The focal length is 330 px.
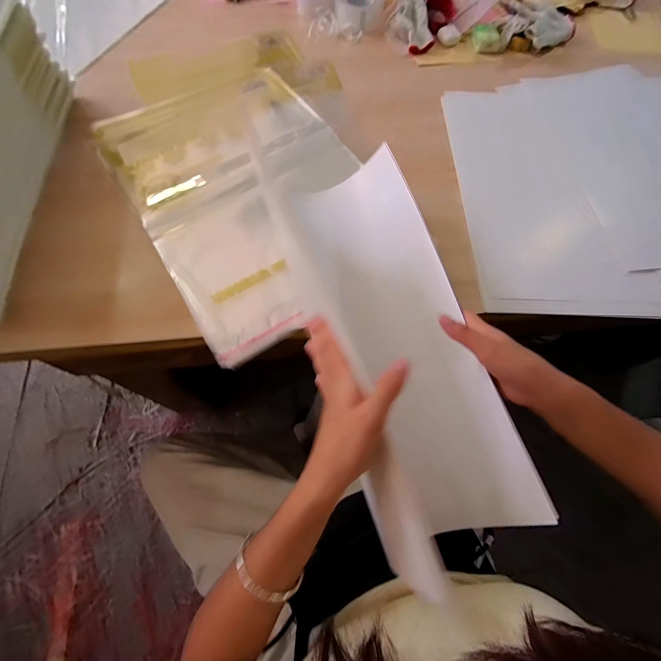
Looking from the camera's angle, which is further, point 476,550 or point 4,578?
point 4,578

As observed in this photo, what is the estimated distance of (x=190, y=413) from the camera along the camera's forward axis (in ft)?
3.610

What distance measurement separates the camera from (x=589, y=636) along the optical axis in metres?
0.209

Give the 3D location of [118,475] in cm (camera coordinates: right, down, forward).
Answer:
(-66.9, 45.9, 103.9)

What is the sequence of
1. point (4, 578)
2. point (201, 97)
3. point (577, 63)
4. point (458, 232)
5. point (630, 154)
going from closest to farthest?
point (458, 232) < point (201, 97) < point (630, 154) < point (577, 63) < point (4, 578)

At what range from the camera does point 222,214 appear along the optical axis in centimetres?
55.6

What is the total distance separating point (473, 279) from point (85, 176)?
67.9 cm

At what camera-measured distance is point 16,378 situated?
1.154 metres

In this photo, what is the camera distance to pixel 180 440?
61.6cm

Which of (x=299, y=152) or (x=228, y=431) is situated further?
(x=228, y=431)

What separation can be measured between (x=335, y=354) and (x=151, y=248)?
40.6cm

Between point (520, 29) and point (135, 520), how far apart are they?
1671mm

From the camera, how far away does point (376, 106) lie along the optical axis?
0.706 metres

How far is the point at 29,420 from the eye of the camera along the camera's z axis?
3.609 ft

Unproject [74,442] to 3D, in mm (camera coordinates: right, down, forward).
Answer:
(-834, 364, 1073)

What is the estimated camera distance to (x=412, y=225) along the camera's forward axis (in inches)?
17.79

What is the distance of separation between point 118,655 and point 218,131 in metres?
1.314

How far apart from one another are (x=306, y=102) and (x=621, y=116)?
0.695 m

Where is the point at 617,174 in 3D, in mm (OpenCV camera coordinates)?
(692, -375, 791)

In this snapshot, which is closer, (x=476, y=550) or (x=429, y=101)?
(x=476, y=550)

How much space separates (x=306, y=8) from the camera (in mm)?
822

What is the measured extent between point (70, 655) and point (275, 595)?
3.470ft

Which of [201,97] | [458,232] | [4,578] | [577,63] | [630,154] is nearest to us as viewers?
[458,232]
